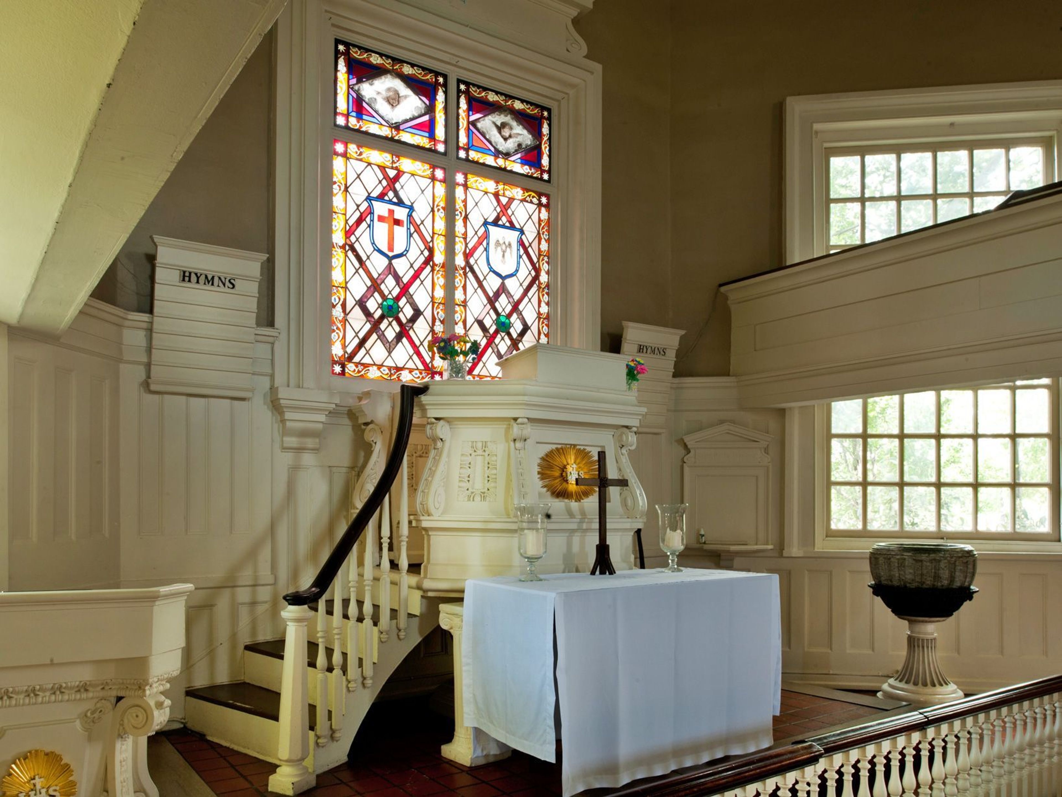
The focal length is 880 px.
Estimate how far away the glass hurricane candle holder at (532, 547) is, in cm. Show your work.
Opposite edges: (531, 503), (535, 581)
Actual span ≈ 31.1 cm
Span in pixels = √((535 - 531)² + (581 - 503)²) = 78 px
Distance from the camera = focal length × actual span / span in pixels = 880 × 31.1 / 78 = 350.9 cm
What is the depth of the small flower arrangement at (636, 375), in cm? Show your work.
Opposite edges: (634, 357), (634, 390)
Actual span ≈ 16.1 cm
Span in pixels = 390 - 357 = 33 px
Distance from the camera = focal length × actual span / span in pixels = 880 × 16.1 / 33 = 429.3 cm
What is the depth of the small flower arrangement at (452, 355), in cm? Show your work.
Opposite edges: (429, 347), (479, 347)
Actual span ≈ 25.8 cm
Span in pixels = 479 - 429 = 50 px
Distance from the camera = focal length × actual span / span in pixels = 880 × 25.8 / 50 = 454.1 cm
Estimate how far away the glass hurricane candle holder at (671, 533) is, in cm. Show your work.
Opposite edges: (671, 504), (673, 572)
Actual span ≈ 30.9 cm
Span in pixels = √((673 - 671)² + (572 - 504)²) = 68 px
Distance from the camera = focal length × actual span / span in pixels = 880 × 30.9 / 68 = 399.9 cm
